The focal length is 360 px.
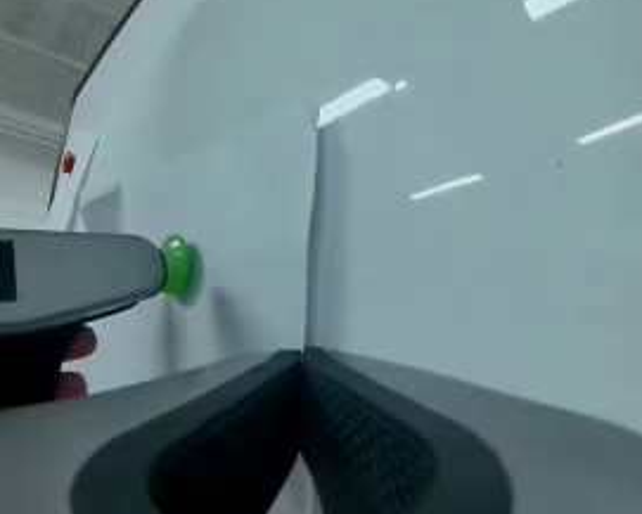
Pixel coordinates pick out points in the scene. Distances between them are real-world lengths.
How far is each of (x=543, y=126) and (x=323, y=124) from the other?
7.2cm

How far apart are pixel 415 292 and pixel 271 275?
2.18 inches

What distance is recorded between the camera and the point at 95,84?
379 mm

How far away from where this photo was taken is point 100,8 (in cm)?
212.3

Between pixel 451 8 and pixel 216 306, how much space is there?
0.465 ft

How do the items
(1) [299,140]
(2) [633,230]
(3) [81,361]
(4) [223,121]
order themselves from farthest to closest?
(3) [81,361]
(4) [223,121]
(1) [299,140]
(2) [633,230]

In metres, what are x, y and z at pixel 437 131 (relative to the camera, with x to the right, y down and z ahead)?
(0.033, -0.034, 0.093)

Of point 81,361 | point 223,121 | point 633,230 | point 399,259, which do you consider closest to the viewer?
point 633,230

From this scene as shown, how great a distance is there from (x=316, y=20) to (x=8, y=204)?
136.95 inches

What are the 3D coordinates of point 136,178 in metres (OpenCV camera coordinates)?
(-0.127, -0.050, 0.224)

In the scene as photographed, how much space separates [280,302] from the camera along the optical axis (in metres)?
0.126

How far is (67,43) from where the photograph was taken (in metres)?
2.386

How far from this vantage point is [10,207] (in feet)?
7.916

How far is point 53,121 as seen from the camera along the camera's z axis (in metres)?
2.367

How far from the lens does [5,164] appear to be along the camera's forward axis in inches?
93.43

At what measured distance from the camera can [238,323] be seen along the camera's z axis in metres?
0.140

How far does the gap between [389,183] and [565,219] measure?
0.156 ft

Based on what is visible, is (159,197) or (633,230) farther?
(159,197)

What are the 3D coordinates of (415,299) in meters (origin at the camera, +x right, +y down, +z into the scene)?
(0.025, 0.012, 0.095)

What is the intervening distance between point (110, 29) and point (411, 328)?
3505 mm

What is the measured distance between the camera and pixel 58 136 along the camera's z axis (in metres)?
2.424

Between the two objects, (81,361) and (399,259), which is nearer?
(399,259)

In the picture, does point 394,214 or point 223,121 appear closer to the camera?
point 394,214
